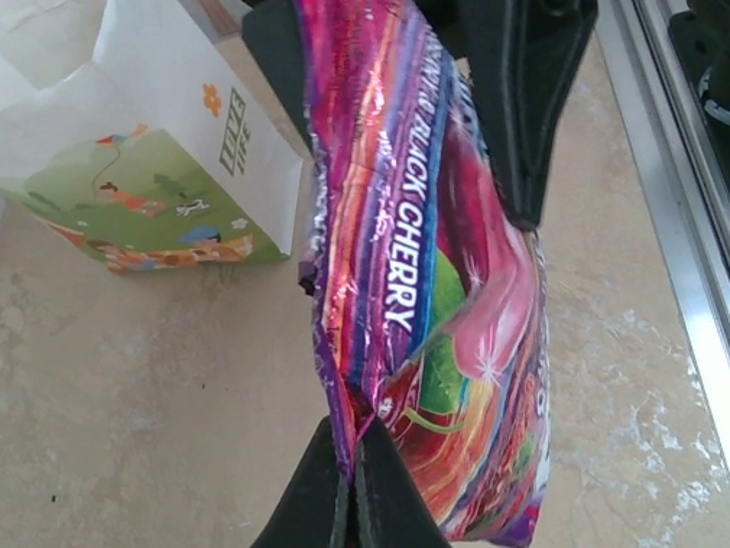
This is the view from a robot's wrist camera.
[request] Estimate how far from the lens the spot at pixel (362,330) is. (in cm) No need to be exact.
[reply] 8 cm.
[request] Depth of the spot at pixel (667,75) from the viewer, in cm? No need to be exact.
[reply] 49 cm.
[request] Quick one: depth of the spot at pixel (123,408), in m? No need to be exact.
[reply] 0.52 m.
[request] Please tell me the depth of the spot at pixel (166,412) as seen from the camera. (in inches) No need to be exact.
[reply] 20 in.
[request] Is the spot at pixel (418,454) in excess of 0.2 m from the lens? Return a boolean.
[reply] False
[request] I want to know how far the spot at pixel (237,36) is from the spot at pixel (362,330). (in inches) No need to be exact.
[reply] 27 in.
